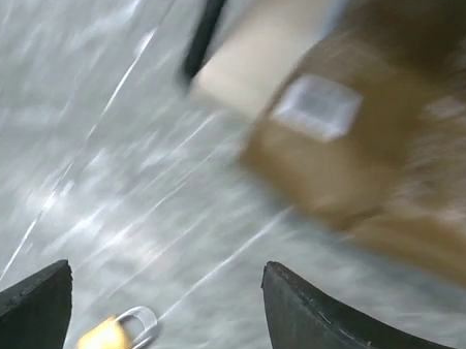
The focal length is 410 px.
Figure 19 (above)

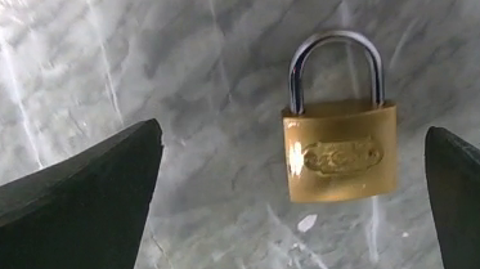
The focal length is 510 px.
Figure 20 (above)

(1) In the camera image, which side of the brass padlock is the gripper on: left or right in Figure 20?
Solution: left
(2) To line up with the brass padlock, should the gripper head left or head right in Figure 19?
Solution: left
